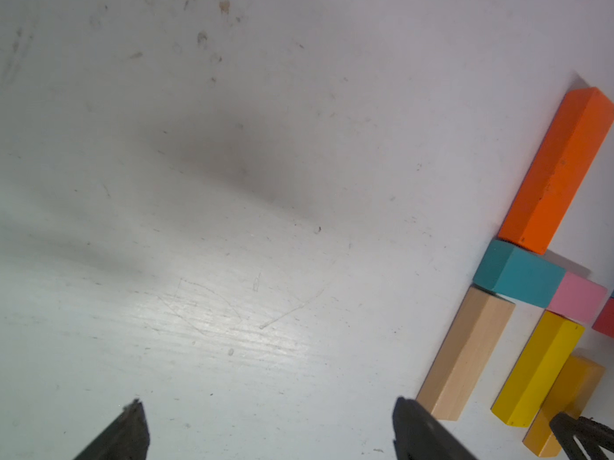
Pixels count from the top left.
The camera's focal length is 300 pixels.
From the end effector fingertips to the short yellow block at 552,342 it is 24.2 centimeters.
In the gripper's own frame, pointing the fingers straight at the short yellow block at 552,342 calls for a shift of 20.6 centimeters to the right and 7.1 centimeters down.
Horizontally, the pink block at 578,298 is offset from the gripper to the right.
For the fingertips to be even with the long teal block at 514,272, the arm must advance 9.4 centimeters.
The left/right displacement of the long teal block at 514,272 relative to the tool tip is 14.6 centimeters to the right.
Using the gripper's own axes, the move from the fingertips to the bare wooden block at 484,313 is 13.1 centimeters to the right, 3.1 centimeters down and 8.7 centimeters forward.
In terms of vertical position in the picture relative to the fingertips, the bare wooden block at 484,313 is further up.
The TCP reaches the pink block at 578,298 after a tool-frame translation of 21.8 centimeters to the right, 3.9 centimeters down and 11.3 centimeters forward.
